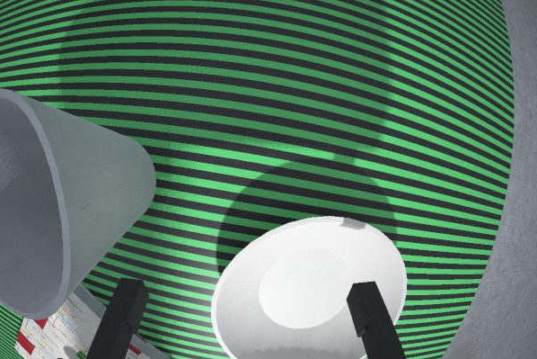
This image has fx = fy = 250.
1. Is the gripper's aim off the bowl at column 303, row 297 by no more than 28 millimetres? (yes/no)
No.
2. Estimate the camera's range to the book. Answer in millimetres. Tell me briefly.
The book sits about 171 millimetres away.
3. Determine whether the surface at column 228, row 5 is within 300 millimetres of the end-effector fingertips. (yes/no)
Yes.
4. Give me the side offset to the book, measured from the fingertips. Answer in millimetres. Tell me briefly.
Close to 163 millimetres left.
5. My camera shows the surface at column 206, row 121; should I move up or down in this frame to point straight at it? Tell me briefly.
It's up.
